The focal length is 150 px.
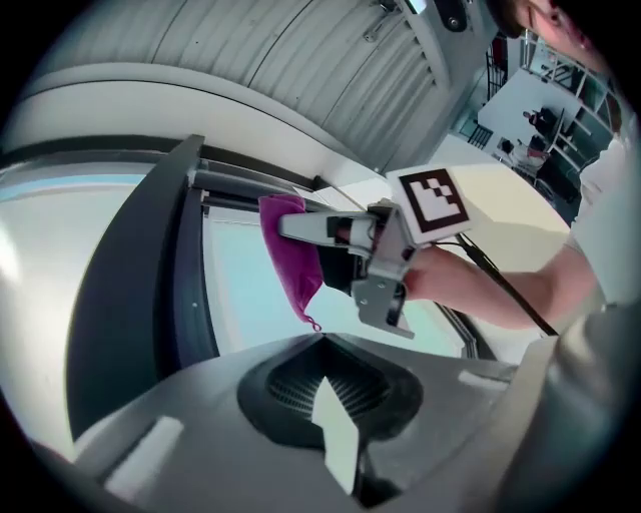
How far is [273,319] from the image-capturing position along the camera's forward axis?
0.815 feet

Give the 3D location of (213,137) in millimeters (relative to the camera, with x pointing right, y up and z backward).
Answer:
(-684, 748, -670)

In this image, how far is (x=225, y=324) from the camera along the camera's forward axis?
19.1 centimetres

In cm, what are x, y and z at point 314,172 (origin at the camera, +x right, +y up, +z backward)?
(-7.0, 74.5, -123.1)

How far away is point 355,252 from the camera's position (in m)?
0.130

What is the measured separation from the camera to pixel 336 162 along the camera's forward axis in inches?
43.73

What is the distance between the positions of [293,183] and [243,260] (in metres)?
1.066

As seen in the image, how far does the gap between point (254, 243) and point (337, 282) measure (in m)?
0.283

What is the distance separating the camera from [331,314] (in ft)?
1.090

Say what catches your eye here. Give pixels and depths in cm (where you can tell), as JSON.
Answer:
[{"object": "cloth", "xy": [290, 255], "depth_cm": 16.4}, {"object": "glass", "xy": [246, 292]}]

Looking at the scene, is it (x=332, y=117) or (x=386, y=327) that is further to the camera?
(x=332, y=117)

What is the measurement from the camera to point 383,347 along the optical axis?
78mm

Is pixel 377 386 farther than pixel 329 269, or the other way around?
pixel 329 269

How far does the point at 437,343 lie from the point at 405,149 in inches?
96.66

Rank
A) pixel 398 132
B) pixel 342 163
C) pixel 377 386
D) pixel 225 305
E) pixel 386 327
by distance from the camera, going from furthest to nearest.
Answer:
1. pixel 398 132
2. pixel 342 163
3. pixel 225 305
4. pixel 386 327
5. pixel 377 386

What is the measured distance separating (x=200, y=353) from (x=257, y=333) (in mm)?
124

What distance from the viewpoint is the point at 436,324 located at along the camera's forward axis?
1.872 ft

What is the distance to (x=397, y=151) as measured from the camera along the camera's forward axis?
73.57 inches
